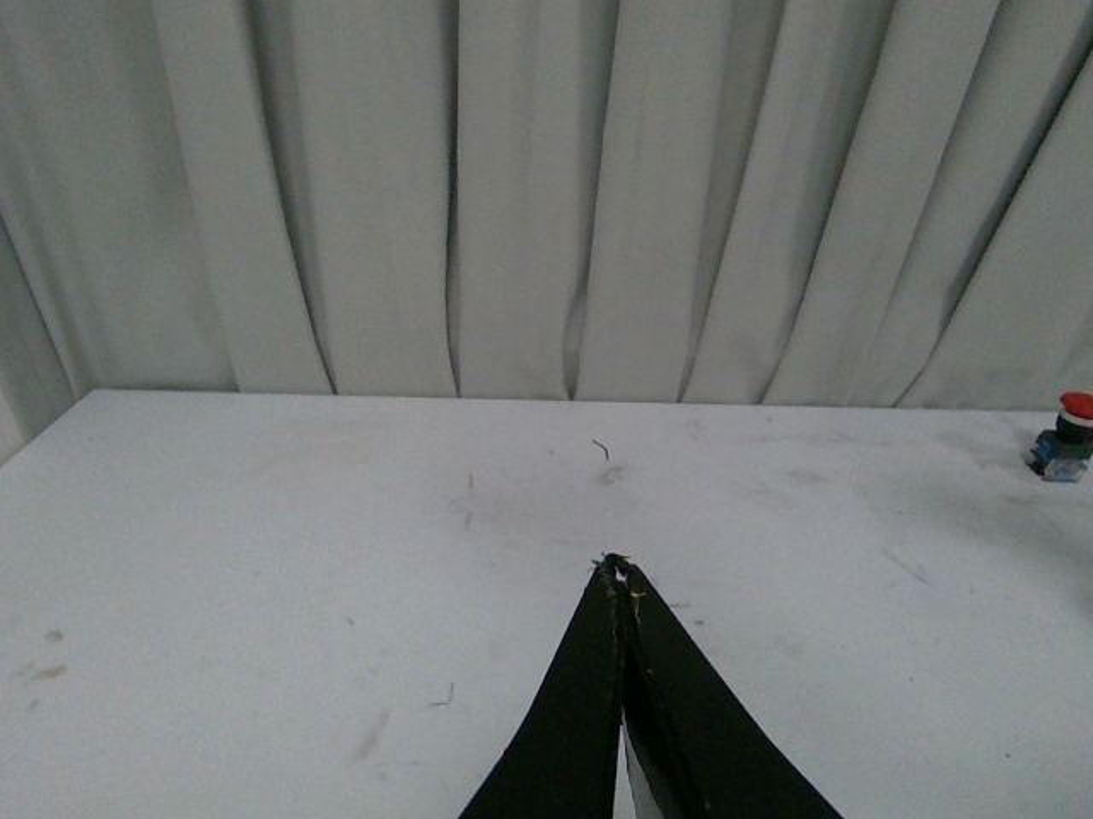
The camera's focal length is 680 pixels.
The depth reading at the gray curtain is 0.569 meters.
